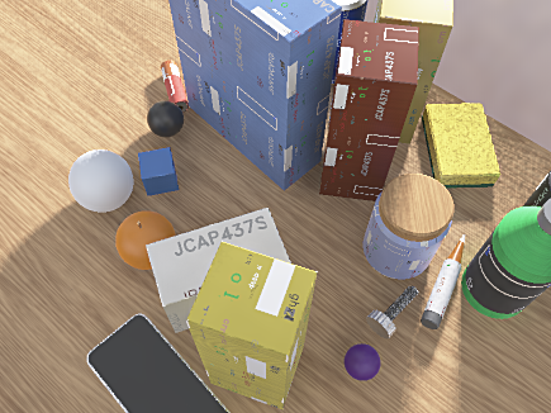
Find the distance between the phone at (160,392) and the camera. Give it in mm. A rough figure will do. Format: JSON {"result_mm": 514}
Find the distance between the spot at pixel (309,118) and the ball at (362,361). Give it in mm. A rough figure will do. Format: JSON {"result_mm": 238}
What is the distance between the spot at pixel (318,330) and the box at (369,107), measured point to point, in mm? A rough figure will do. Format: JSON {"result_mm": 221}
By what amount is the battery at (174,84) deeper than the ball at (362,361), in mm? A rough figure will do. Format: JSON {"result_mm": 181}
